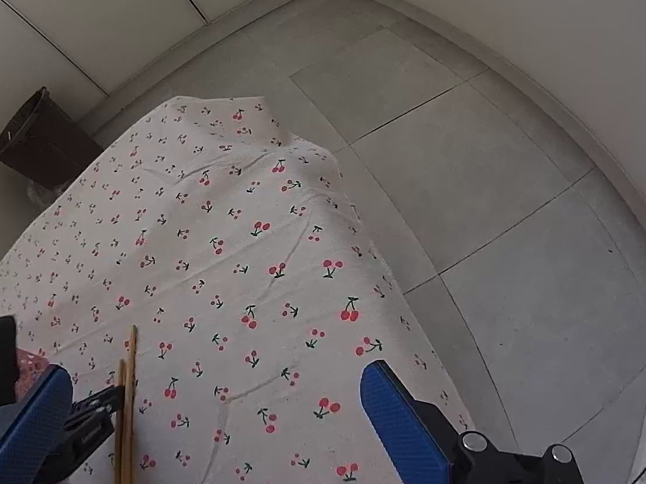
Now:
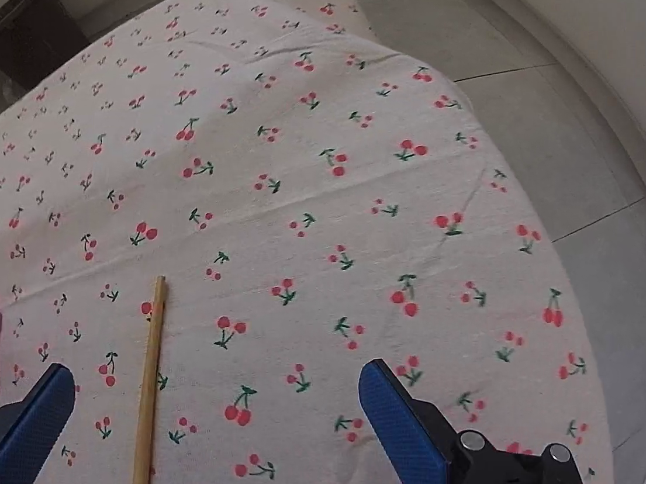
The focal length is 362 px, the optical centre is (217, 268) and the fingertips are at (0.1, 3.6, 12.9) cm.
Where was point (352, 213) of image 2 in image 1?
[224, 275]
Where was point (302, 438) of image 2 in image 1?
[200, 401]
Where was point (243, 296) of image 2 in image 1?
[170, 330]
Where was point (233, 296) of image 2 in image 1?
[166, 330]
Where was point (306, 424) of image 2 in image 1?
[201, 393]
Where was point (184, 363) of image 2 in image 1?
[145, 370]
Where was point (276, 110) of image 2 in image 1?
[187, 217]
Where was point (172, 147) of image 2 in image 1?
[134, 249]
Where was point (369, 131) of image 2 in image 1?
[238, 220]
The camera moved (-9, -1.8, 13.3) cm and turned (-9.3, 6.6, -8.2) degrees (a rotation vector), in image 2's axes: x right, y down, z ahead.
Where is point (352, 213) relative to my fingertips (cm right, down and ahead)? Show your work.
Same point in image 1: (224, 275)
Lens distortion: small
With the camera's turn undone = (224, 275) rotated by (9.3, -6.6, 8.2) degrees = (185, 214)
Disparity in x = 185 − 352 = -167 px
Pixels from centre = 185 − 217 = -32 px
Depth = (focal length × move right − pixels from centre × move ahead) ÷ disparity = (362 × (-9) − (-32) × 13.3) ÷ (-167) = (-3258 − (-425.6)) ÷ (-167) = -2832.4 ÷ (-167) = 17.0 cm
Right of the camera ≈ 6.7 cm
Down from the camera ≈ -2.7 cm
From the fingertips = (right, down, depth) − fingertips = (6.7, -2.7, 17.0) − (0.1, 3.6, 12.9) = (6.6, -6.3, 4.1) cm
Is that point where the fingertips would close? no
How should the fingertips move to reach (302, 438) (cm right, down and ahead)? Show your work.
Same point in image 1: (200, 401)
Lens distortion: too large to triangulate
Estimated depth ≈ 13.5 cm
Right of the camera ≈ 3.5 cm
Down from the camera ≈ 7.1 cm
From the fingertips = (right, down, depth) − fingertips = (3.5, 7.1, 13.5) − (0.1, 3.6, 12.9) = (3.4, 3.5, 0.6) cm
Is that point where the fingertips would close? no
